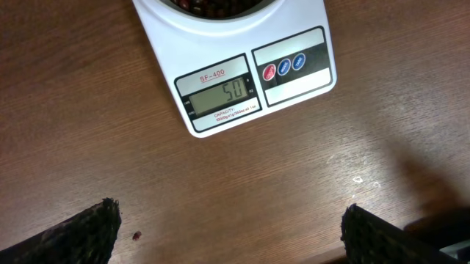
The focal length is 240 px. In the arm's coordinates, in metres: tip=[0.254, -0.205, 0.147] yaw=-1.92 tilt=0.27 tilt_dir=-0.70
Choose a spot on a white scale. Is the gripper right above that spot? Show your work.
White scale: pixel (247, 64)
Where the gripper would land: (221, 133)
Gap right in the picture ≈ 0.023 m
Gap up in the picture ≈ 0.069 m
Picture right, in the arm's axes = (cos(yaw), sin(yaw)) = (cos(-1.92), sin(-1.92)) = (-0.342, -0.940)
Picture up, in the arm's axes = (-sin(yaw), cos(yaw)) = (0.940, -0.342)
Move = gap right × picture right + gap up × picture up = 0.023 × (-0.342, -0.940) + 0.069 × (0.940, -0.342) = (0.057, -0.045) m
Goal = tip + move = (0.254, -0.205) + (0.057, -0.045) = (0.311, -0.250) m
Distance to move = √(0.057² + (-0.045)²) = 0.073 m
Lined up (within 0.02 m)? 0.073 ≥ 0.02, so no
